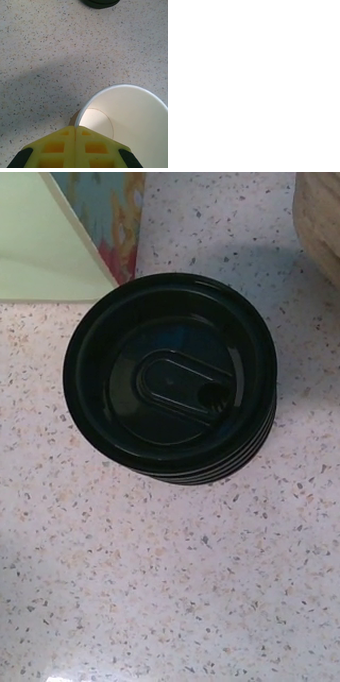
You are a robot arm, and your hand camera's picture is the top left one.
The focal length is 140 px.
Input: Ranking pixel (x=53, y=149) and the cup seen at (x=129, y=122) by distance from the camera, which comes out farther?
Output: cup seen at (x=129, y=122)
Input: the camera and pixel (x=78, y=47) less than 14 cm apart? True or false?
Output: false
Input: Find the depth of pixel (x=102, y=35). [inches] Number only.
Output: 9.8
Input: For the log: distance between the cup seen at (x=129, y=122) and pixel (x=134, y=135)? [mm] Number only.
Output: 14
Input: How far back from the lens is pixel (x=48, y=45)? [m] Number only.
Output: 0.216
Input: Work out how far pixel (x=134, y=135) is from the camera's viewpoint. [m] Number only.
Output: 0.149
